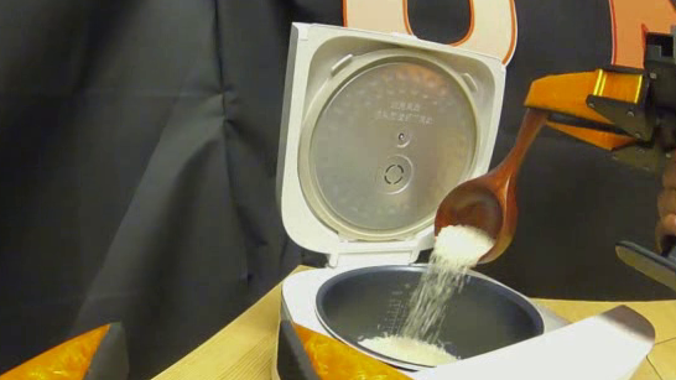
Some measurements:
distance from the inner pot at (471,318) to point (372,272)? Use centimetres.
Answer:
13.1 centimetres
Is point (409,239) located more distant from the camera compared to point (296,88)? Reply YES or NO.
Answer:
YES
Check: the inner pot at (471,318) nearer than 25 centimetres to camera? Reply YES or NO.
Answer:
NO
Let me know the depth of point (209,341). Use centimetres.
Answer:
46.4 centimetres
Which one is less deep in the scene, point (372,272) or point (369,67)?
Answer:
point (369,67)
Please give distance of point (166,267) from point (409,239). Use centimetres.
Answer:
46.2 centimetres
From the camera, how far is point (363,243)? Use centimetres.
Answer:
44.0 centimetres
